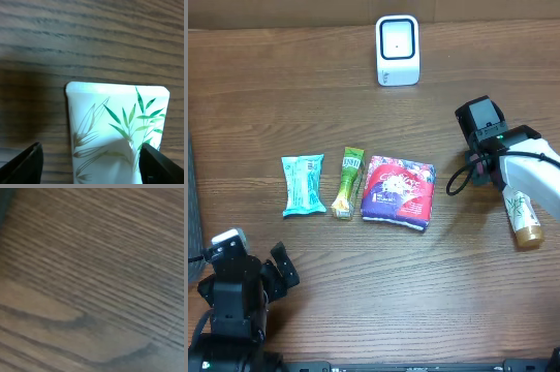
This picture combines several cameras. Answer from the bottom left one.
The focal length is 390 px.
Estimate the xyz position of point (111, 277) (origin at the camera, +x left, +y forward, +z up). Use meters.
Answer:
(-0.012, 0.223, 0.002)

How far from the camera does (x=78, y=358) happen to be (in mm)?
211

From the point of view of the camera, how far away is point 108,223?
23.5cm

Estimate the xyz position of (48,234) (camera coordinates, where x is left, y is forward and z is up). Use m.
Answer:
(0.023, 0.239, 0.027)

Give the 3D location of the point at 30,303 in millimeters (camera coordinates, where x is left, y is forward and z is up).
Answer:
(31, 226, -13)

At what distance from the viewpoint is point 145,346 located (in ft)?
0.68

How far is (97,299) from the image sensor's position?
22.0 cm

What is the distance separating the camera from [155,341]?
20.7cm

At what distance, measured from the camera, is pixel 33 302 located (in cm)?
22.6

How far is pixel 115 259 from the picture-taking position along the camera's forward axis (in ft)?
0.74

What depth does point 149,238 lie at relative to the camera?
228 mm

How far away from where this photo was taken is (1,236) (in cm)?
24.2
